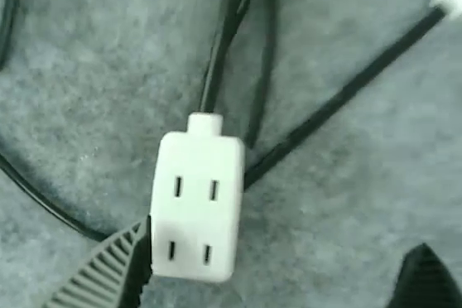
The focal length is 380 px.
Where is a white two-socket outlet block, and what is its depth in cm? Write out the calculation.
Pixel: (198, 183)
Edge pixels: (187, 278), (206, 113)
Span in pixels = √((206 − 187)² + (278 − 113)²) = 166 px
Physical span ≈ 5.4 cm
Distance from the camera = focal length × physical span ÷ span in pixels = 380 × 5.4 ÷ 166 = 12.4 cm
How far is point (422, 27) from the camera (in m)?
0.141
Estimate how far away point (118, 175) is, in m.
0.140
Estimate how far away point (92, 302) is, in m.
0.085
